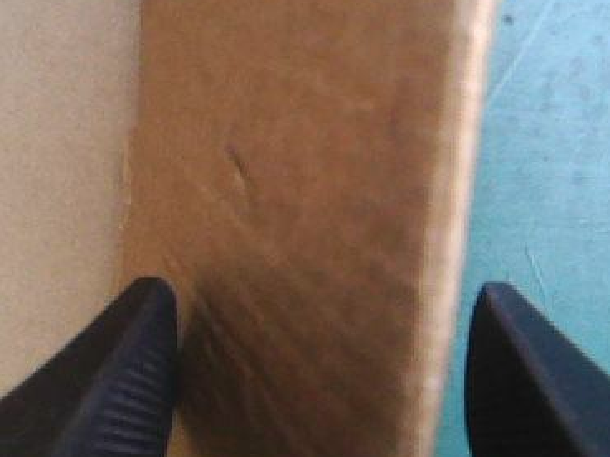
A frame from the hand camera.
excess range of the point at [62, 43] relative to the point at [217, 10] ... 4.3 centimeters
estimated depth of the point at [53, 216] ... 17.6 centimeters
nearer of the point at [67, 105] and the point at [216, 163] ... The point at [216, 163]
